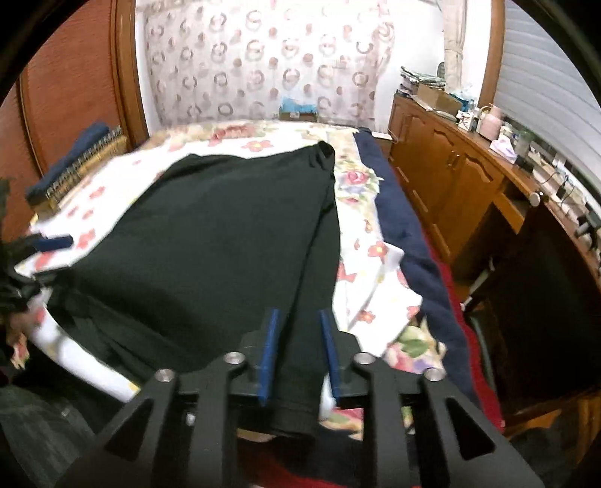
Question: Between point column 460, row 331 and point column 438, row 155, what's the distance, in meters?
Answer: 1.177 m.

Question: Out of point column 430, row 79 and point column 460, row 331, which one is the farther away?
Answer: Point column 430, row 79.

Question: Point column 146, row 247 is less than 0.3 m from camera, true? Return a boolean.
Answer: True

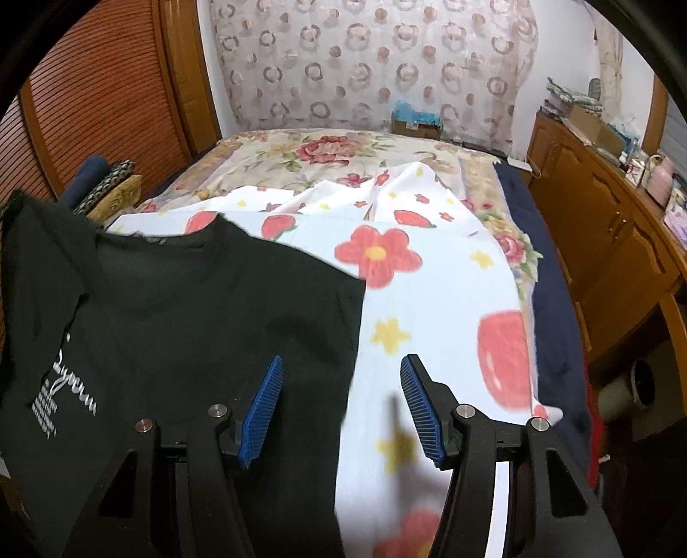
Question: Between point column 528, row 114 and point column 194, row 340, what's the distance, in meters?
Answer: 2.089 m.

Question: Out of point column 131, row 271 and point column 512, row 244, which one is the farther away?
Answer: Point column 512, row 244.

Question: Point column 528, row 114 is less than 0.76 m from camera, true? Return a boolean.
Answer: False

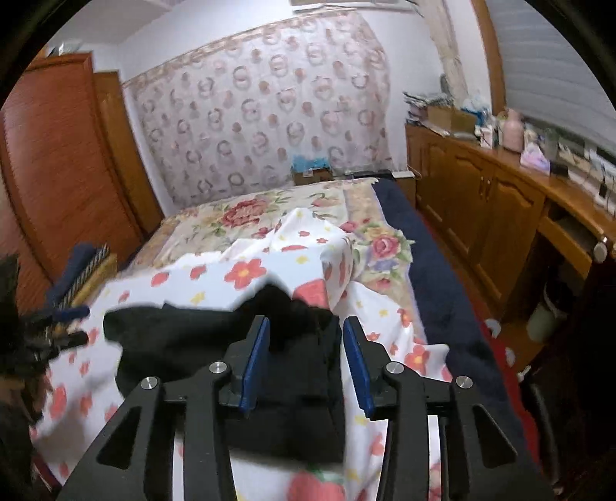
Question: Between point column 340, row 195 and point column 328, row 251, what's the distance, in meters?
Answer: 0.844 m.

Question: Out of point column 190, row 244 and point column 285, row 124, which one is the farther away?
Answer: Point column 285, row 124.

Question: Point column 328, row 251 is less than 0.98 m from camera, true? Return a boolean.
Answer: True

